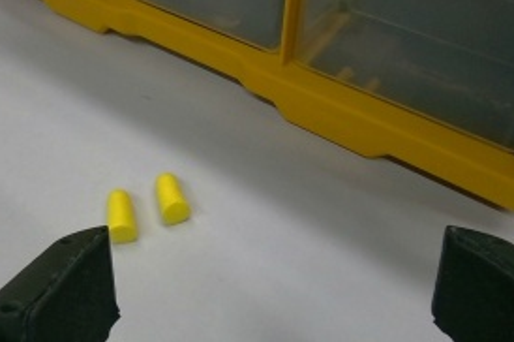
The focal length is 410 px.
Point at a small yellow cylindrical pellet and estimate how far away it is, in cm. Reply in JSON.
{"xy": [173, 205], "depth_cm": 17.0}
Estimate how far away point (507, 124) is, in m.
0.160
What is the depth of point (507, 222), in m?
0.178
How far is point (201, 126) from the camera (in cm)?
21.2
